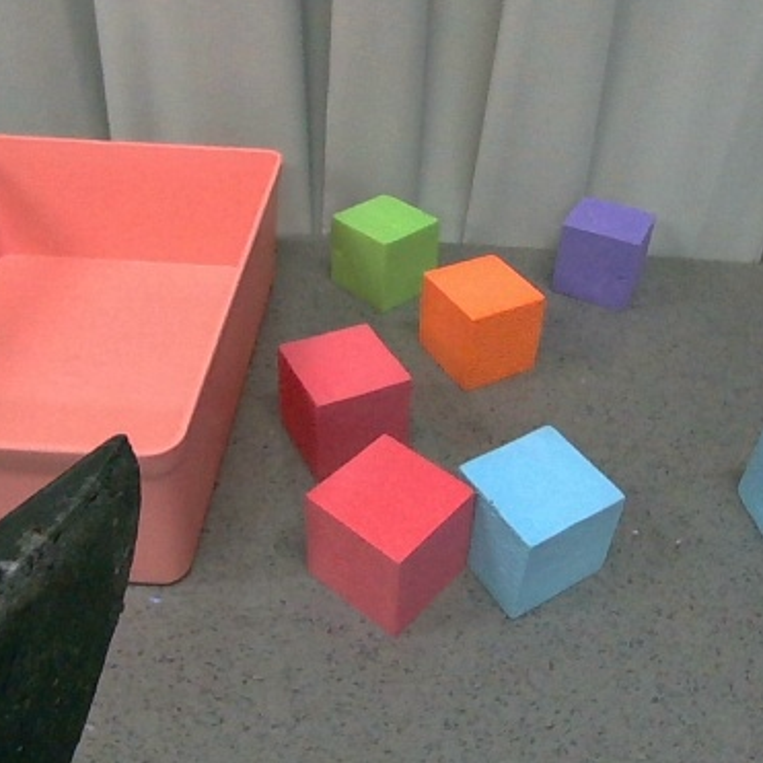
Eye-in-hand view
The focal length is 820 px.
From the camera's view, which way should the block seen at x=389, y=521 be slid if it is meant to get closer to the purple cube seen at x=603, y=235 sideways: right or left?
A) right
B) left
A) right
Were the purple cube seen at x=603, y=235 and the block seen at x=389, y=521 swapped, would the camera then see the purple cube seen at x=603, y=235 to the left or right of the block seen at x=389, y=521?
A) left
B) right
A) left
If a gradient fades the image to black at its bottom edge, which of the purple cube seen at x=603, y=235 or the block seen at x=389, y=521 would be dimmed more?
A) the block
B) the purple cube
A) the block
